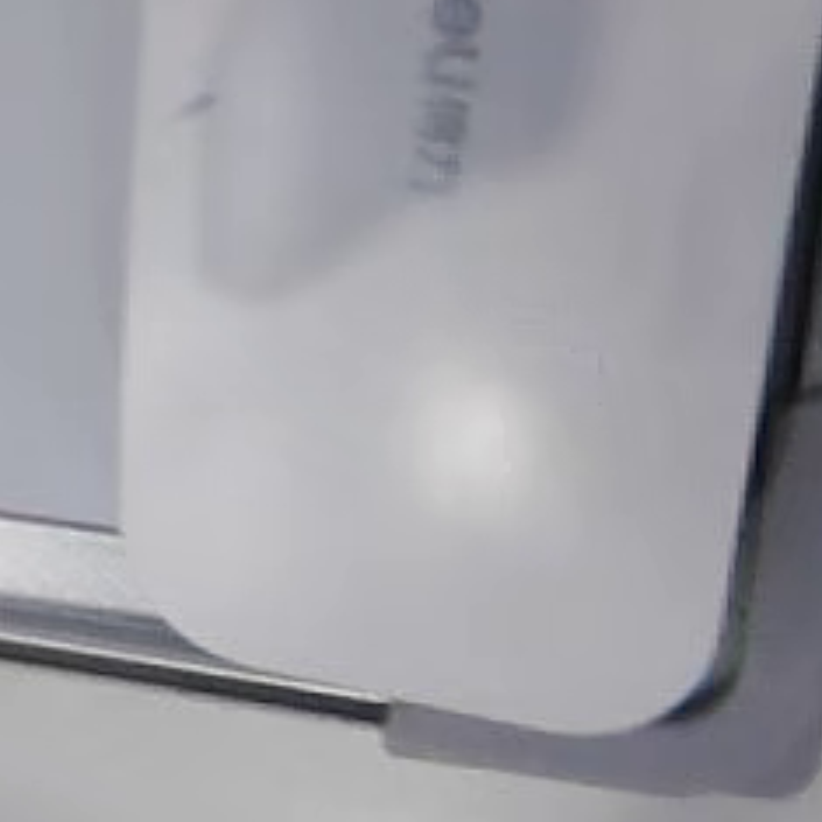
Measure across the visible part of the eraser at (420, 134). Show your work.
Physical size ≈ 6.2 cm
Endpoints: (146, 105), (800, 175)
Size in the image = sqrt((800 - 146)^2 + (175 - 105)^2) = 658 px
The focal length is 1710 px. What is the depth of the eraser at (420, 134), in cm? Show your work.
Distance = focal length * physical size / size in the image = 1710 * 6.2 / 658 = 16.1 cm
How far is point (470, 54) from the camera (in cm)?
15.6
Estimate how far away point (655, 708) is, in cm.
17.0
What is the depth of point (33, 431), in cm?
21.3
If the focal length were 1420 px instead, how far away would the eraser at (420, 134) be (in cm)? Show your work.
Distance = focal length * physical size / size in the image = 1420 * 6.2 / 658 = 13.4 cm
